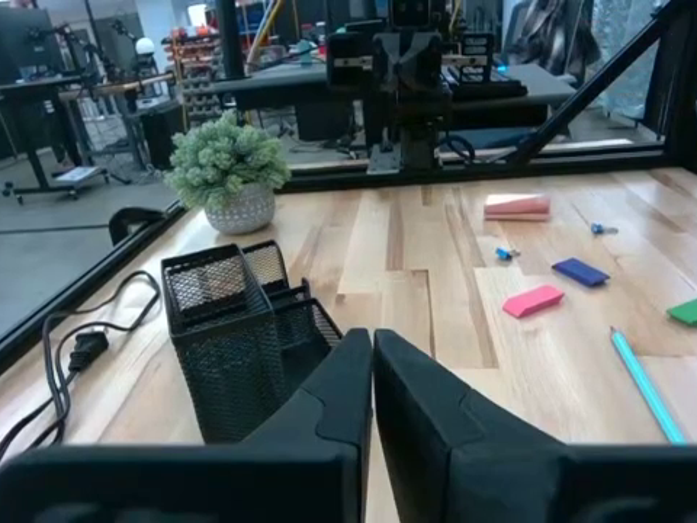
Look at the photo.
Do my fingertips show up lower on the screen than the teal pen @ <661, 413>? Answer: No.
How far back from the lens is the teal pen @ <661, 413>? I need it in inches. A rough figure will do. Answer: 11 in.
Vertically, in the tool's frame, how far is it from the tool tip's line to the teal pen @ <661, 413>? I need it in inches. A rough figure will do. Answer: Down by 5 in.
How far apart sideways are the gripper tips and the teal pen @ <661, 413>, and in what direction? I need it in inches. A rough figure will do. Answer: Right by 8 in.
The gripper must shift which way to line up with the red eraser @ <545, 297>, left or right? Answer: Right.
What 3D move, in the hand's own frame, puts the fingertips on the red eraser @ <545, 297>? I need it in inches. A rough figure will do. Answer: Right by 7 in, down by 4 in, forward by 11 in.
